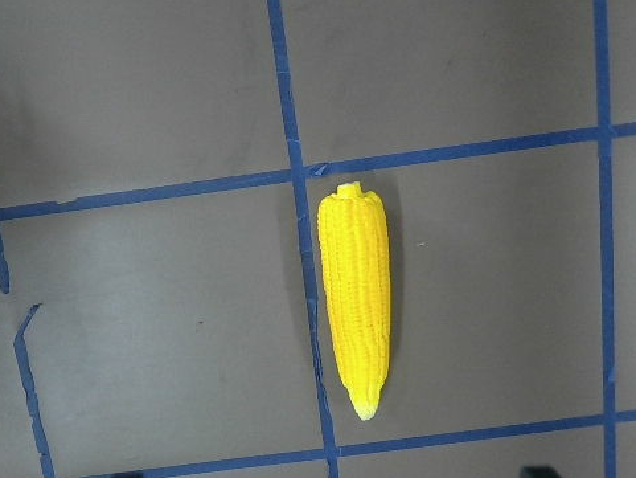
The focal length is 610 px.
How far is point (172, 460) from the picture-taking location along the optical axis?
0.52 meters

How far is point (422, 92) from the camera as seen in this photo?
0.47 metres

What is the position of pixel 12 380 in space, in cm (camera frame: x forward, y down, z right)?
(49.8, 11.9, -25.7)

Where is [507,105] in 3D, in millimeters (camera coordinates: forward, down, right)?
(476, -102, 144)

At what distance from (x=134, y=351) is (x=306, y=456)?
172 millimetres

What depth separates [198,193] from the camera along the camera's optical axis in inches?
18.78

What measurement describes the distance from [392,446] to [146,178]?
12.02 inches

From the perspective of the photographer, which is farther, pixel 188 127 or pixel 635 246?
pixel 635 246

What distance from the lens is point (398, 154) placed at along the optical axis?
0.48 metres

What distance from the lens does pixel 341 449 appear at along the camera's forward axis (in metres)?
0.52

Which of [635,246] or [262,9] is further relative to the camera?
[635,246]

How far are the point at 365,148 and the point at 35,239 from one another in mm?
271

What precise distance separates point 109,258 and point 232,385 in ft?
0.48

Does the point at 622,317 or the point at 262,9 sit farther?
the point at 622,317

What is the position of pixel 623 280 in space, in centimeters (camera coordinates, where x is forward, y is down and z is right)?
(50.7, 3.4, 24.8)

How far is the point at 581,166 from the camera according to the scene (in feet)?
1.60

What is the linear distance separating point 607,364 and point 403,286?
18.6 cm

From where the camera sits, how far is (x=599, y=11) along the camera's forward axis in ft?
1.53

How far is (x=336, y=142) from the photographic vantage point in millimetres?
475

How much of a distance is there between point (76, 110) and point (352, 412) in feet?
1.08

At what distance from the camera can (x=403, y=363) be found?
1.679 ft
